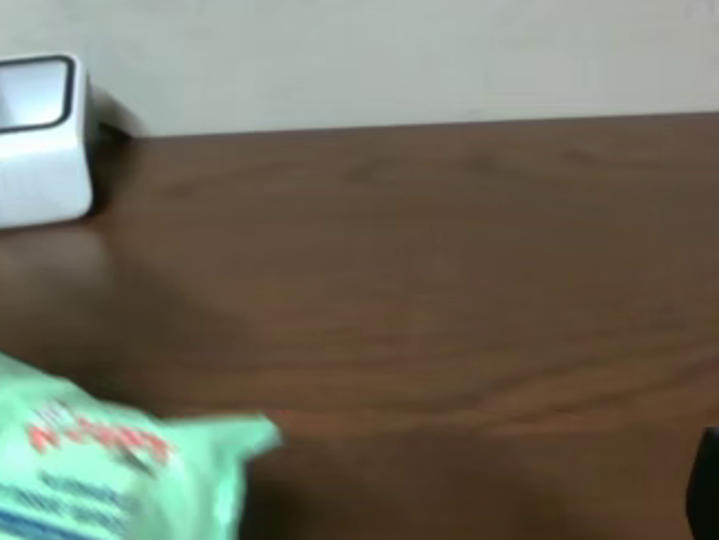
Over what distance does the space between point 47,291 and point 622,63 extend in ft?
1.52

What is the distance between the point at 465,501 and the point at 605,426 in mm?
75

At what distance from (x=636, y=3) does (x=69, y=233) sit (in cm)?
45.3

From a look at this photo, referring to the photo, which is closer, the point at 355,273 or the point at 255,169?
the point at 355,273

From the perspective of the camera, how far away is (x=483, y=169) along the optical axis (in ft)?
1.72

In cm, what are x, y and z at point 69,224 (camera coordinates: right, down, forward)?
(-19.9, -3.1, 48.0)

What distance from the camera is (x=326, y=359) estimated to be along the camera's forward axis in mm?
359

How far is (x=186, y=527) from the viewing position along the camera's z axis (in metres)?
0.21

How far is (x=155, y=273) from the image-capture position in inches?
16.83

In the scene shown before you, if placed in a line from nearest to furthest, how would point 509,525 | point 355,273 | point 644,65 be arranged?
point 509,525
point 355,273
point 644,65

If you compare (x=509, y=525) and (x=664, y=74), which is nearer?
(x=509, y=525)

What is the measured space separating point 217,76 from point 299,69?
67mm

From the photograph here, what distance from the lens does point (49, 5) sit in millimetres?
535

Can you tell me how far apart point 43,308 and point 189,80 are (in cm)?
25.0

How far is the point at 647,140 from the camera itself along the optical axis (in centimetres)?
56.0

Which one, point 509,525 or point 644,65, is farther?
point 644,65

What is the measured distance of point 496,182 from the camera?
50.8 centimetres

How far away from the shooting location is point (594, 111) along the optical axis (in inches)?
23.70

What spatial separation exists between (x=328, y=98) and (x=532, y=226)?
21.8 cm

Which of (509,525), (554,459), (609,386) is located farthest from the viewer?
(609,386)

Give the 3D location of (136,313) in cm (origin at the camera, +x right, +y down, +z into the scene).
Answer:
(-12.5, 2.4, 39.4)

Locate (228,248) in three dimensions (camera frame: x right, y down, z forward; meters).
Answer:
(-0.082, -0.013, 0.446)

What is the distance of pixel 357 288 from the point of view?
0.41 m
